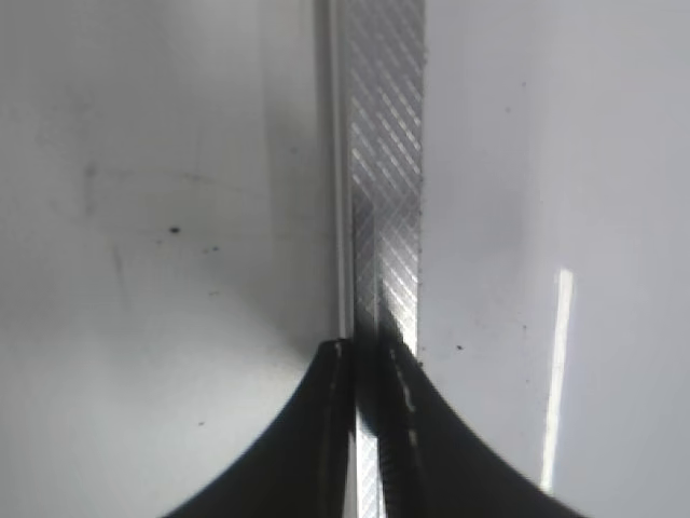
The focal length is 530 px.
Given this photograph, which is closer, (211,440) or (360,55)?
(360,55)

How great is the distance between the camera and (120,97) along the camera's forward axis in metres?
0.104

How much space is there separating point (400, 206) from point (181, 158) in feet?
0.153

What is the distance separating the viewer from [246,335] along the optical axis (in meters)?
0.123

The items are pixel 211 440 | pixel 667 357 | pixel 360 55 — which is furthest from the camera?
pixel 667 357

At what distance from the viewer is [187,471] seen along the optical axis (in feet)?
0.422

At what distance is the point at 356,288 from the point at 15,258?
69mm

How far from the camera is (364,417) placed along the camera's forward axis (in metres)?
0.118

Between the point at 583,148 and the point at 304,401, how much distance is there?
88 millimetres

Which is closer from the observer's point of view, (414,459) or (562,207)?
(414,459)

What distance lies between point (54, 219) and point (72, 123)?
0.064 feet

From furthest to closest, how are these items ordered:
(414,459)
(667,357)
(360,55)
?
(667,357) → (360,55) → (414,459)

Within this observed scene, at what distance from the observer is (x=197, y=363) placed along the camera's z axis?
122 mm

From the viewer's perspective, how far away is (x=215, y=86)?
0.353 ft

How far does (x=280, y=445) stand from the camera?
78mm

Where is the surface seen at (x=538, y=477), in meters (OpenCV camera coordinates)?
(0.054, 0.067, 0.151)

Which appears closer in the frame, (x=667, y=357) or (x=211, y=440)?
(x=211, y=440)

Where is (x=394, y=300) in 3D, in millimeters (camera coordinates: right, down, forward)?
(11, 13, 115)

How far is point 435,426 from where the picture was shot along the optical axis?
0.271 ft

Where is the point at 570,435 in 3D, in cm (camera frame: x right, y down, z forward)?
(6.3, 5.4, 14.9)

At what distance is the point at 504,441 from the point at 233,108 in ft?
0.364

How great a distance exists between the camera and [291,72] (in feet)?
0.363

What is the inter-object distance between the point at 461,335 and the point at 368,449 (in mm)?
36
